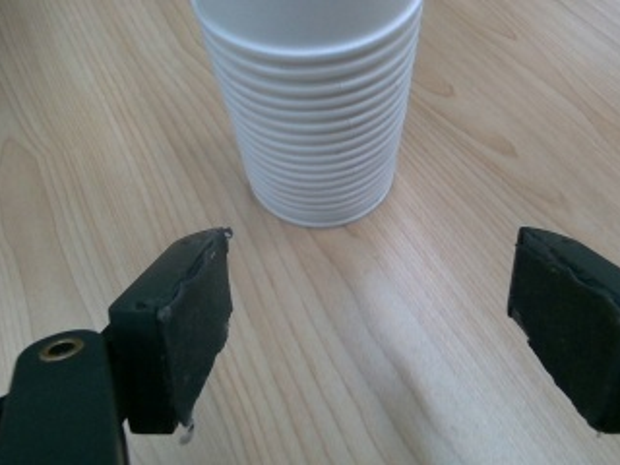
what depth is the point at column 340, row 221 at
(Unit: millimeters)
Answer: 192
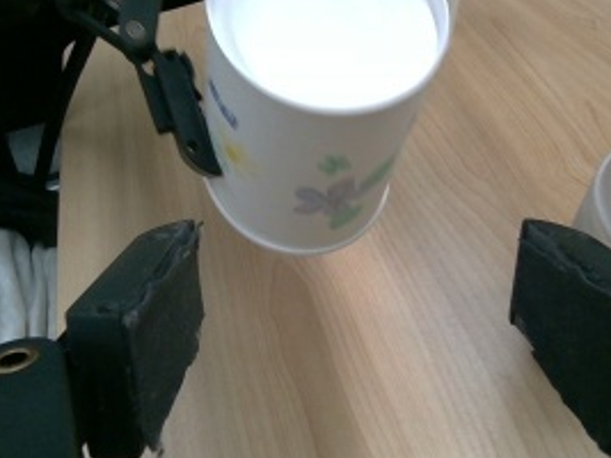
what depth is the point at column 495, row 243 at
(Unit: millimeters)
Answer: 265
